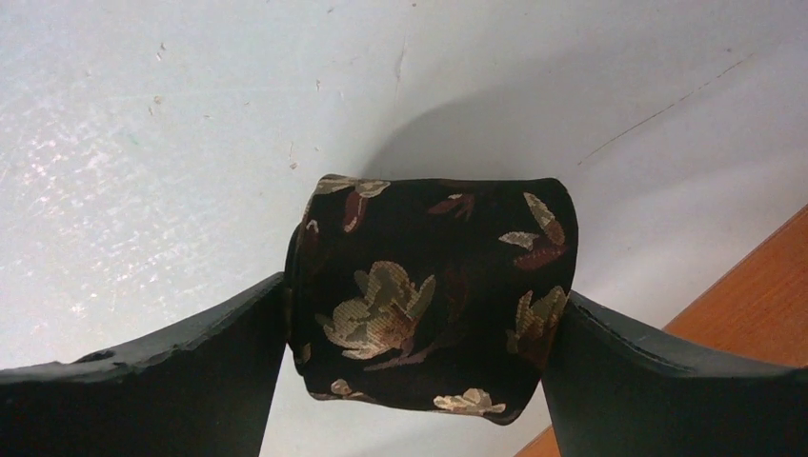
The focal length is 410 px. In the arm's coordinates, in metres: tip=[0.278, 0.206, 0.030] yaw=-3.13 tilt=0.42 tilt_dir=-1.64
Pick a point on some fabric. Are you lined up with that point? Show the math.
Fabric: at (430, 261)
Going straight down, the gripper lands at: (405, 278)
Offset right in the picture ≈ 0.005 m
Offset up in the picture ≈ 0.028 m
Picture right, in the arm's axes = (cos(yaw), sin(yaw)) = (cos(-3.13), sin(-3.13)) = (-1.000, -0.012)
Picture up, in the arm's axes = (-sin(yaw), cos(yaw)) = (0.012, -1.000)
Move = offset right * picture right + offset up * picture up = 0.005 * (-1.000, -0.012) + 0.028 * (0.012, -1.000) = (-0.005, -0.028) m
Target = tip + move = (0.278, 0.206) + (-0.005, -0.028) = (0.273, 0.178) m
Distance to move = sqrt((-0.005)^2 + (-0.028)^2) = 0.028 m
Lined up (within 0.02 m)? 0.028 >= 0.02, so no
